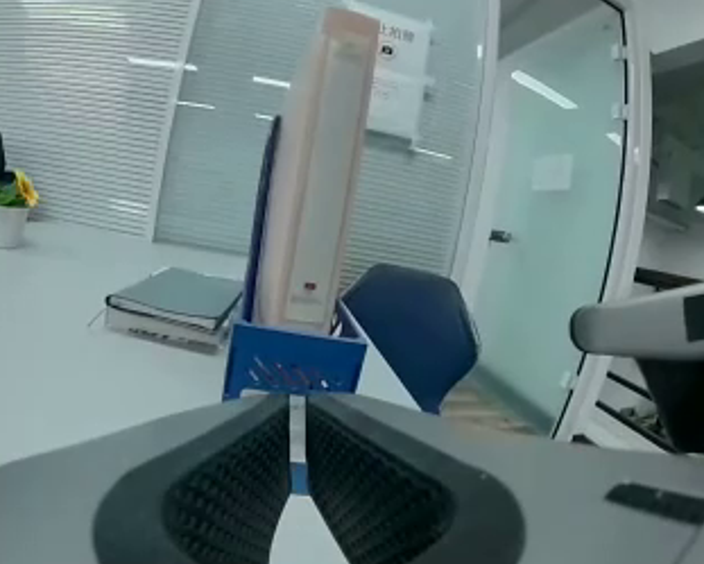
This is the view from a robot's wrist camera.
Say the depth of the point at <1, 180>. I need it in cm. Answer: 71.6
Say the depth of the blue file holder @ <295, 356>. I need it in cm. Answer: 20.4
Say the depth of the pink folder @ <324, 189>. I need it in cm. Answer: 19.5
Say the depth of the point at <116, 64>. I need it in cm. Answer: 81.4
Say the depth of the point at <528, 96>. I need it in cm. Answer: 191.8
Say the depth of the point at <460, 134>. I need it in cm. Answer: 118.4
